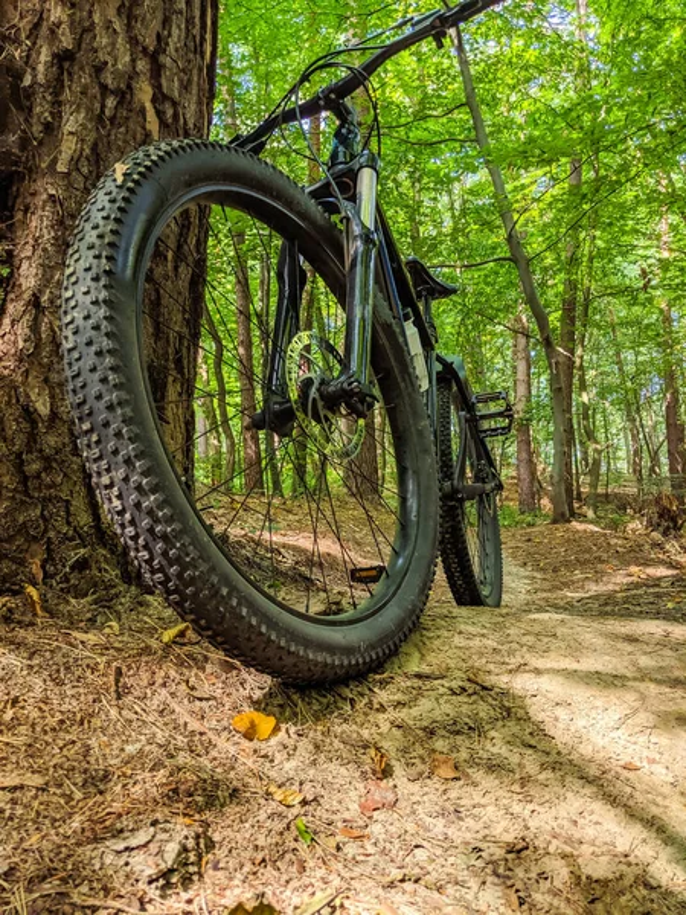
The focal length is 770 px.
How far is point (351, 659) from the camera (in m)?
0.87
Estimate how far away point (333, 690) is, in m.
0.87
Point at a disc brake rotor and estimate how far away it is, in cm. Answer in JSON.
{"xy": [311, 406], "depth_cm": 101.0}
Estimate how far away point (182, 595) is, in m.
0.71
